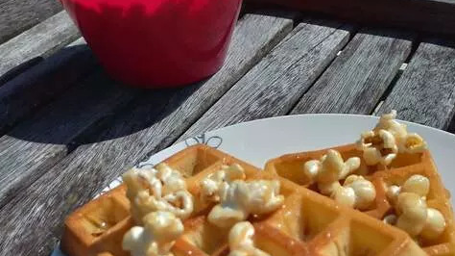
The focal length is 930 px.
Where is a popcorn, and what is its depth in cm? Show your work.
Location: (245, 201)
Edge pixels: (208, 214), (279, 189)
Apparent size = √((279 − 208)² + (214 − 189)²) = 75 px
Physical size ≈ 2.8 cm
Distance from the camera = focal length × physical size ÷ apparent size = 930 × 2.8 ÷ 75 = 34.7 cm
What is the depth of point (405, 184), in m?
0.383
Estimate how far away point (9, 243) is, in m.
0.413
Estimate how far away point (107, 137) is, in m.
0.485
